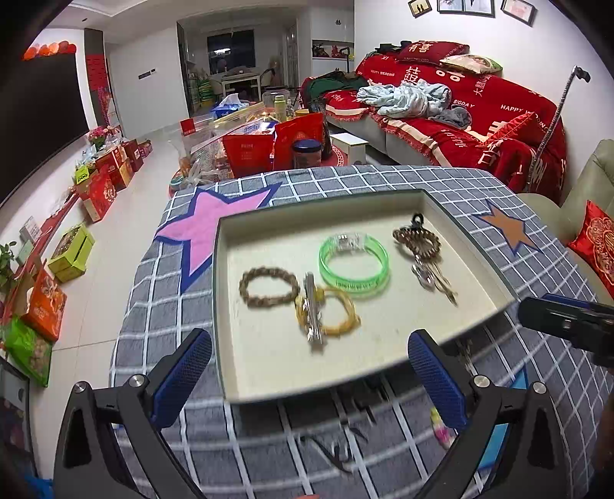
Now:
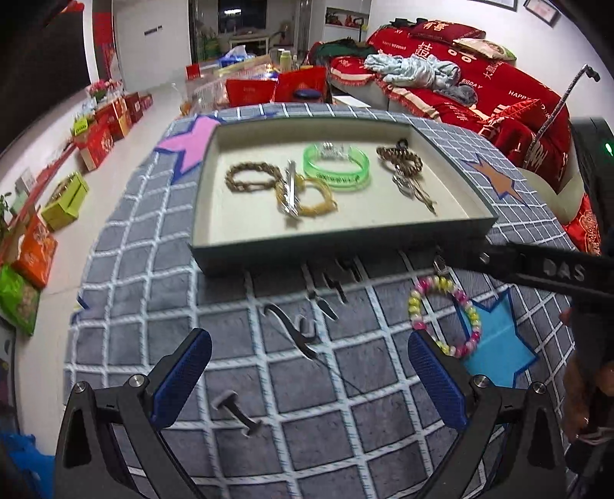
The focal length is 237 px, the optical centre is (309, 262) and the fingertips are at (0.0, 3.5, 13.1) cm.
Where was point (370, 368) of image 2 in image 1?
[397, 475]
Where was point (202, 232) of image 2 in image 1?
[229, 374]
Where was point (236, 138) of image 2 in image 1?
[244, 230]
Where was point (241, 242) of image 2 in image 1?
[274, 394]
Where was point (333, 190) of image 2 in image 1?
[354, 298]
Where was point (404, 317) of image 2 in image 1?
[427, 425]
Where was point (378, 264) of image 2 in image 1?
[402, 376]
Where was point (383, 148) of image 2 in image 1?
[399, 230]
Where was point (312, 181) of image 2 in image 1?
[331, 290]
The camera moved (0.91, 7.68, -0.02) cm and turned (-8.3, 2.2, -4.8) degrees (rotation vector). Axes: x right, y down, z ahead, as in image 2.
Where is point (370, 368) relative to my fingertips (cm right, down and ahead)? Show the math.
In image 1: (397, 475)
Lens distortion: too large to triangulate
Estimated depth ≈ 14.0 cm
Right of the camera ≈ 3.9 cm
Down from the camera ≈ 6.9 cm
From the fingertips = (right, down, depth) − fingertips = (3.9, 6.9, 14.0) − (0.0, 3.5, 13.1) = (3.9, 3.4, 0.9) cm
Between the fingers? no
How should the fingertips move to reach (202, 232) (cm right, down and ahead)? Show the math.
In image 1: (229, 374)
Lens distortion: too large to triangulate
Estimated depth ≈ 17.2 cm
Right of the camera ≈ -8.5 cm
Down from the camera ≈ -2.4 cm
From the fingertips = (right, down, depth) − fingertips = (-8.5, -2.4, 17.2) − (0.0, 3.5, 13.1) = (-8.5, -5.9, 4.1) cm
Between the fingers? no
